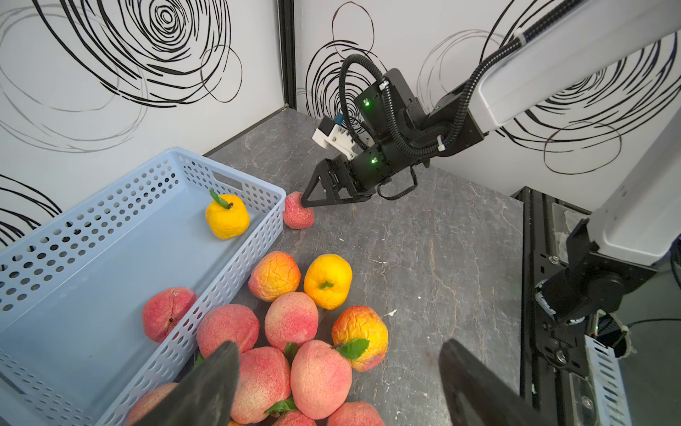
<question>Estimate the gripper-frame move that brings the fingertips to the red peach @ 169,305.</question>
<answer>left: 21.0 cm, down: 13.9 cm, forward: 15.4 cm</answer>
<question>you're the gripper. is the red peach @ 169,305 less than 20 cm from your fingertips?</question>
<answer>nope</answer>
